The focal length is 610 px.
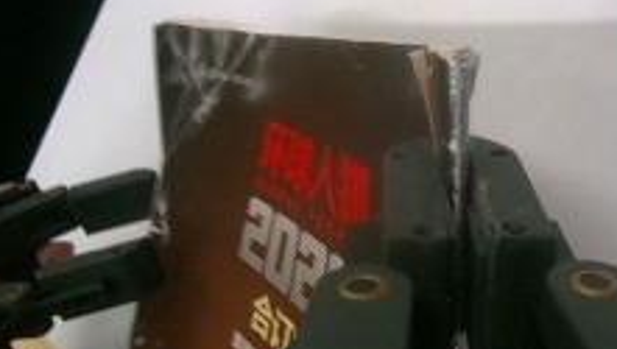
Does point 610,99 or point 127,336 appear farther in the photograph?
point 127,336

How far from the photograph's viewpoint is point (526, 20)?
19.3 cm

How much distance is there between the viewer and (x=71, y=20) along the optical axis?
4.002ft

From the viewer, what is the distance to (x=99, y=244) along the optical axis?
1.248 ft

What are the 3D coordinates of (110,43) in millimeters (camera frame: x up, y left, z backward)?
(103, 153, -495)

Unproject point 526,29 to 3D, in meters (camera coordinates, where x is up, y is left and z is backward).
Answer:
(0.048, -0.072, -0.193)

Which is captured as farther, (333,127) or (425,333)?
(333,127)

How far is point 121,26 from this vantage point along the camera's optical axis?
49.1 cm

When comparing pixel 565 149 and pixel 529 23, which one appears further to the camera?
pixel 529 23

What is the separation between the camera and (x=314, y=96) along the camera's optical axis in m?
0.18

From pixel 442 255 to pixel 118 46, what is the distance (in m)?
0.45

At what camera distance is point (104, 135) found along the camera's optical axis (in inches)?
17.07

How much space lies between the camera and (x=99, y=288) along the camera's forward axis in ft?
0.79

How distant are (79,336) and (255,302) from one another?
0.643 ft

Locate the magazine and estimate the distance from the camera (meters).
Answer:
(261, 177), 0.210 meters

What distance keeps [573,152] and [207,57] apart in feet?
0.48

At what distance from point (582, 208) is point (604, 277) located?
99mm

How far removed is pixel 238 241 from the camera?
0.22 metres
